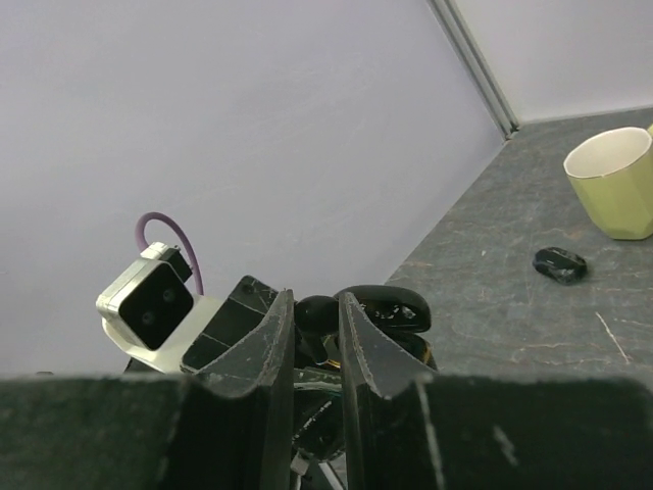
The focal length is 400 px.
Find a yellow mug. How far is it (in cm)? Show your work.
Position in the image: (608, 168)
Endpoints: (608, 131), (608, 235)
Apparent size = 235 − 131 = 104 px
Physical size ≈ 11.9 cm
Depth = focal length × physical size / apparent size = 400 × 11.9 / 104 = 45.8 cm
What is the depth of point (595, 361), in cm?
39.5
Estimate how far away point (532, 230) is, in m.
0.582
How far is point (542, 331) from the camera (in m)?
0.457
